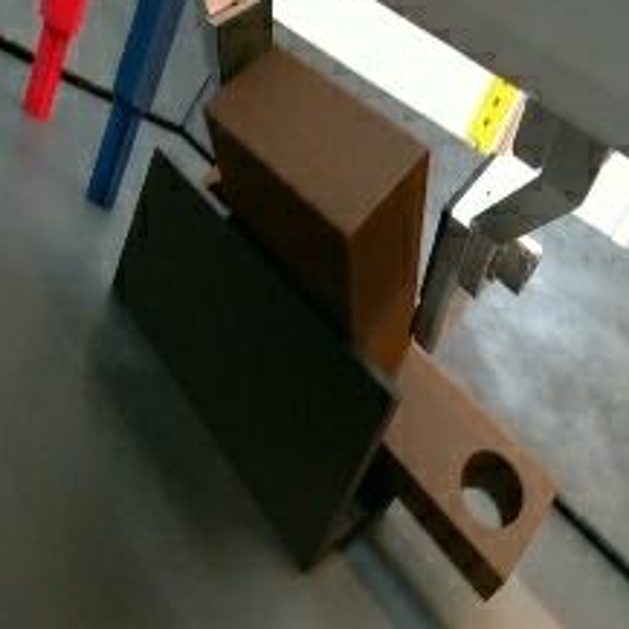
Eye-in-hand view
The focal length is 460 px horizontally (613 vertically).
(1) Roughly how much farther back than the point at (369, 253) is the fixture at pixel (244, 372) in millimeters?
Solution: 32
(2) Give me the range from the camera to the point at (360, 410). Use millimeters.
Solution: 125
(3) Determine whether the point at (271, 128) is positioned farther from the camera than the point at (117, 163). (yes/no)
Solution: no
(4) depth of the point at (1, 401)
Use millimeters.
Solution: 114
